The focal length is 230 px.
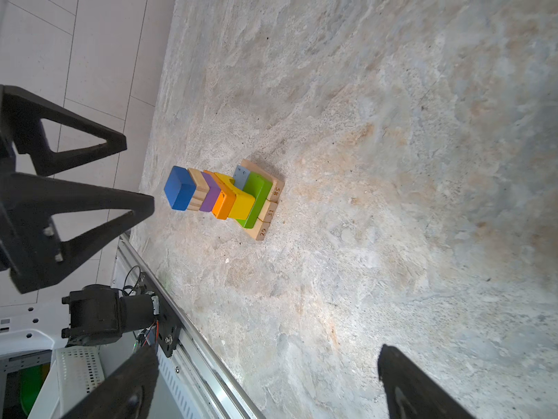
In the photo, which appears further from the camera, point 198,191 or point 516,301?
point 198,191

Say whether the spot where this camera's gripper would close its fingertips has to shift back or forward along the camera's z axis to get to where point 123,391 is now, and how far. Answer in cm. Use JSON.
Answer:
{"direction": "back", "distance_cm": 2.5}

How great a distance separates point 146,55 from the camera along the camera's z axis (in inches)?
24.19

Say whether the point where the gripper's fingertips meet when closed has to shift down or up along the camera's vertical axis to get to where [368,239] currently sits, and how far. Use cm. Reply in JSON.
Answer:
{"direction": "up", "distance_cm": 3.0}

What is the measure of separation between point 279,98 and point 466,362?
1.017 feet

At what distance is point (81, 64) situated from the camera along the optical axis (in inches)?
21.10

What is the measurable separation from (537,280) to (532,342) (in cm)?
3.6

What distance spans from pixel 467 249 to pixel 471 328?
52mm

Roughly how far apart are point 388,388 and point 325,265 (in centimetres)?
16.3

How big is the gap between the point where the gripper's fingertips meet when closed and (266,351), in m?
0.217

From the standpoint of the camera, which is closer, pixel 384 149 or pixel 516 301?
pixel 516 301

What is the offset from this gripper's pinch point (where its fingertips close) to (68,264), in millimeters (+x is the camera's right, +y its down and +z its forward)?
(-131, -24, 52)

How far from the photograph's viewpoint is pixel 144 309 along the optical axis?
0.426 m

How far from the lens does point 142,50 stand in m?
0.608

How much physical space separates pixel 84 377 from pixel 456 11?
920 mm

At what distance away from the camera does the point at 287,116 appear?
1.001 feet

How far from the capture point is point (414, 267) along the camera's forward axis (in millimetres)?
195

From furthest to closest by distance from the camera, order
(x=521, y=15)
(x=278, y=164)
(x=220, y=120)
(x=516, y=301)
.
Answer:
(x=220, y=120) > (x=278, y=164) > (x=521, y=15) > (x=516, y=301)

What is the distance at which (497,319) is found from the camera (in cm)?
16.0

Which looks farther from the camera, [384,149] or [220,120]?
[220,120]

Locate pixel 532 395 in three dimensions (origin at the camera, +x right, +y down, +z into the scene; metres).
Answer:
(0.156, 0.106, 0.145)

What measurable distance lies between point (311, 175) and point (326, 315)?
14.1cm

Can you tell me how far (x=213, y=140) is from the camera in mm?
409

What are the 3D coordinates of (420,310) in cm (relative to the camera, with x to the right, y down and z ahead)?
(11.1, 7.6, 18.7)

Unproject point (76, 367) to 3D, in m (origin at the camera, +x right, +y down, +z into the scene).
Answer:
(-0.544, 0.396, 0.570)

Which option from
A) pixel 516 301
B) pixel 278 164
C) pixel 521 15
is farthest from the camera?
pixel 278 164

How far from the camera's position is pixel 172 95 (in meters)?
0.536
